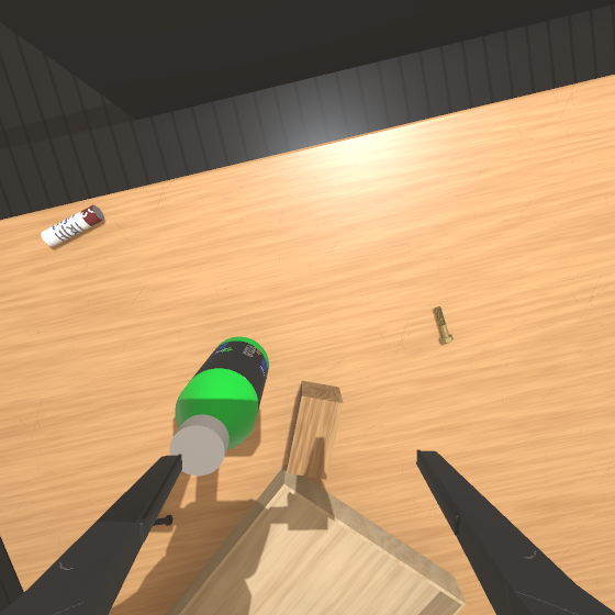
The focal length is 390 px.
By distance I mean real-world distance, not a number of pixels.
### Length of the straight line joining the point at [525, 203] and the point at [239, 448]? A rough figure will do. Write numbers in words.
thirty-four centimetres

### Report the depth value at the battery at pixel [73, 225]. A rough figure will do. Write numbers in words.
thirty-two centimetres

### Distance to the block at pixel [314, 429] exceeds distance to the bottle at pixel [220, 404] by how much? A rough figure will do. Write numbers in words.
ten centimetres

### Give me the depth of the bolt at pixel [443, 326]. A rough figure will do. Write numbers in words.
thirty-four centimetres

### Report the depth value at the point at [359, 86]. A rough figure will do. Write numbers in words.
one hundred four centimetres

